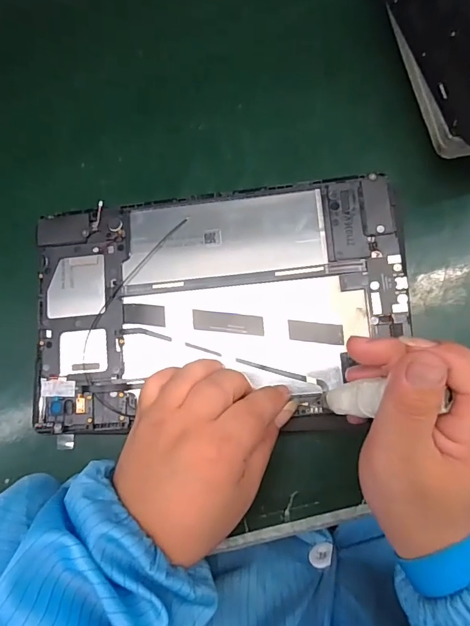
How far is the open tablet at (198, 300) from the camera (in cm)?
28.1
